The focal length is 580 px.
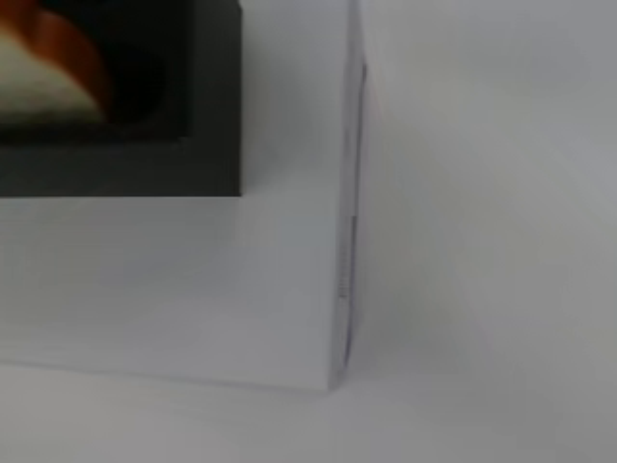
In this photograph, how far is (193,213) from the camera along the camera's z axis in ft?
0.89

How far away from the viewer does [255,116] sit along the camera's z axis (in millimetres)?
275

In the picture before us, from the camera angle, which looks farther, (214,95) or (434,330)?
(434,330)

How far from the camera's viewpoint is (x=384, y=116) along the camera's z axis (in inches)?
14.92

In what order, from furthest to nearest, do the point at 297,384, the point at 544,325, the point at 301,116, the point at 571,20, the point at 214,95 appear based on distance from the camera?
the point at 571,20 → the point at 544,325 → the point at 301,116 → the point at 297,384 → the point at 214,95

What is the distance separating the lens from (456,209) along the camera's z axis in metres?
0.36

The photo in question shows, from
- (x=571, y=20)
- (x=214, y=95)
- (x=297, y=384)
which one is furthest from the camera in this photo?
(x=571, y=20)

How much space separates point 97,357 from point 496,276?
8.91 inches

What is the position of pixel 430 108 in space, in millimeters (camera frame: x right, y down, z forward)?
(77, -79, 377)

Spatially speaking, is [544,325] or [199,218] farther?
[544,325]

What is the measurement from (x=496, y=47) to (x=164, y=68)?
248 millimetres

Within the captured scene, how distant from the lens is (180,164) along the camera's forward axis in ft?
0.74

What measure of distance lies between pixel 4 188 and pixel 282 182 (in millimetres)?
123

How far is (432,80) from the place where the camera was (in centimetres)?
38.0

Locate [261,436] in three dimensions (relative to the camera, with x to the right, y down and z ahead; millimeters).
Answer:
(-30, 122, 350)

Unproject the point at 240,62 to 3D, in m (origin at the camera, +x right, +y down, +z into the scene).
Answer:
(-0.033, -0.078, 0.272)

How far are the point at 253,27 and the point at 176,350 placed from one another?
156 mm

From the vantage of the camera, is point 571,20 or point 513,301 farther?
point 571,20

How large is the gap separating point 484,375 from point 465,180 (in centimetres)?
11.8

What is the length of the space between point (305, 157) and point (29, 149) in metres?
0.11

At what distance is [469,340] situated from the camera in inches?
13.63

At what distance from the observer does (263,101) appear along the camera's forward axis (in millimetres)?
276

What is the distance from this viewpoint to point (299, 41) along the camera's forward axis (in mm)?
280
